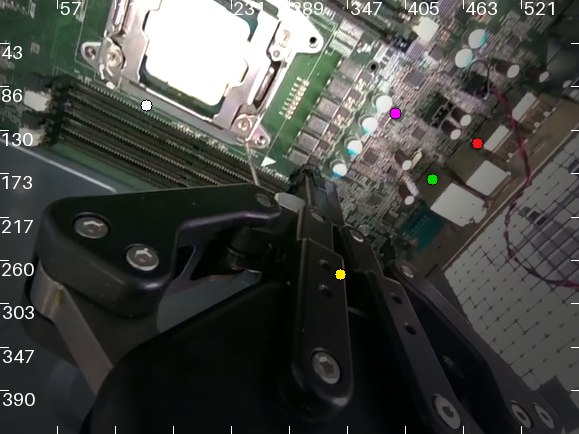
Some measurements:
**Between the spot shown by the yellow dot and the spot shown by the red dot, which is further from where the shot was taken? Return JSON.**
{"value": "spot shown by the red dot"}

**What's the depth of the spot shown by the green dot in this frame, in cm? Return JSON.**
{"value_cm": 19.7}

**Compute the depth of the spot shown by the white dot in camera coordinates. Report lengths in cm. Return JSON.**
{"value_cm": 18.8}

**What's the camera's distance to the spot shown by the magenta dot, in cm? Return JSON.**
{"value_cm": 19.0}

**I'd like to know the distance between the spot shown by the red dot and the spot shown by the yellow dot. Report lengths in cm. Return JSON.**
{"value_cm": 13.7}

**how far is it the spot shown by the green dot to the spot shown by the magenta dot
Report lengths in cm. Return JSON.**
{"value_cm": 4.2}

